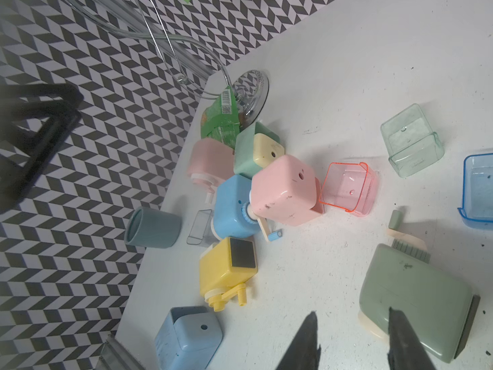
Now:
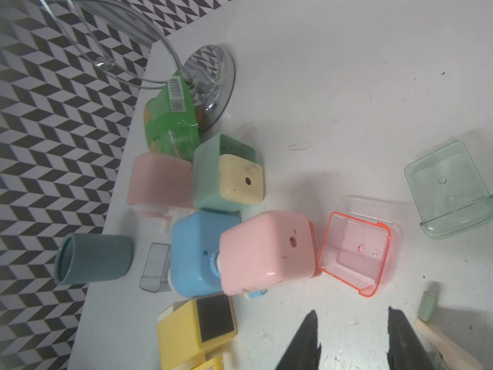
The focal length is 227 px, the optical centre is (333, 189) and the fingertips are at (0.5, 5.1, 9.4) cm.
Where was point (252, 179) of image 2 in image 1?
[276, 153]
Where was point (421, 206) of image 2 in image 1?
[389, 146]
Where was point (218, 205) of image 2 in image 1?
[251, 169]
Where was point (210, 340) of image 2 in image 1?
[238, 267]
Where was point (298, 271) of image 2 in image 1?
[304, 195]
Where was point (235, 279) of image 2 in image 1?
[260, 200]
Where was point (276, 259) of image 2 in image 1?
[289, 181]
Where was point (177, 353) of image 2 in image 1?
[213, 278]
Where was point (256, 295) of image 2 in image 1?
[274, 238]
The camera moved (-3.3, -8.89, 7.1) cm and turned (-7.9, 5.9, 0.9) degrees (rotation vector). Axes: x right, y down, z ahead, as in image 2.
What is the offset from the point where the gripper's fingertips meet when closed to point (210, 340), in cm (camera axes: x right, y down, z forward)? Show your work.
Match in image 1: (238, 267)
Lens distortion: small
Without the rotation = (238, 267) rotated by (7.9, -5.9, -0.9) degrees = (215, 238)
Shift in y = 238 - 340 = -102 px
Pixels from centre = 238 - 189 = 49 px
Depth = (focal length · move down - pixels from centre · move ahead) / shift = (227 · (-8.89) - 49 · 7.1) / (-102) = (-2018.03 - 347.9) / (-102) = -2365.93 / (-102) = 23.2 cm
Right of the camera ≈ -12.7 cm
Down from the camera ≈ 14.5 cm
Offset = (right, down, depth) - fingertips = (-12.7, 14.5, 23.2) - (0.5, 5.1, 9.4) = (-13.2, 9.4, 13.8) cm
Between the fingers? no
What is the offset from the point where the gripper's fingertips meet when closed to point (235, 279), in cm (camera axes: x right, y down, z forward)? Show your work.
Match in image 1: (260, 200)
Lens distortion: small
Without the rotation = (260, 200) rotated by (7.9, -5.9, -0.9) degrees = (233, 170)
Shift in y = 170 - 279 = -109 px
Pixels from centre = 170 - 189 = -19 px
Depth = (focal length · move down - pixels from centre · move ahead) / shift = (227 · (-8.89) - (-19) · 7.1) / (-109) = (-2018.03 - (-134.9)) / (-109) = -1883.13 / (-109) = 17.3 cm
Right of the camera ≈ -7.5 cm
Down from the camera ≈ 6.4 cm
Offset = (right, down, depth) - fingertips = (-7.5, 6.4, 17.3) - (0.5, 5.1, 9.4) = (-8.0, 1.3, 7.9) cm
Between the fingers? no
